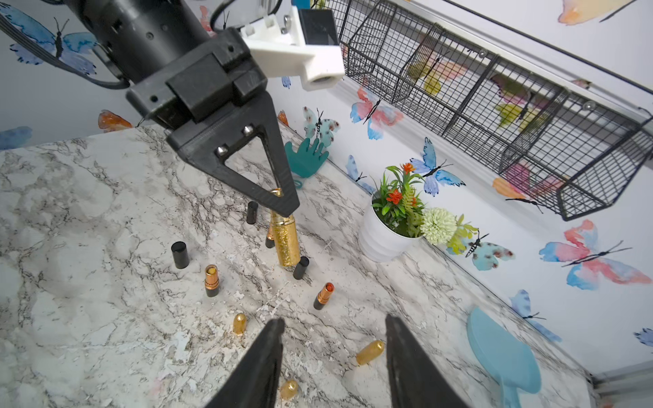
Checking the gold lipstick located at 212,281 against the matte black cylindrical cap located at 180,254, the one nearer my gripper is the gold lipstick.
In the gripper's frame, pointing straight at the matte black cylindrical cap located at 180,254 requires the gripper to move down.
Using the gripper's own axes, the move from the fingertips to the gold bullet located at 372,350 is 0.064 m right, 0.241 m down and 0.146 m forward.
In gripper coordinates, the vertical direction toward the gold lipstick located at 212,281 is down.
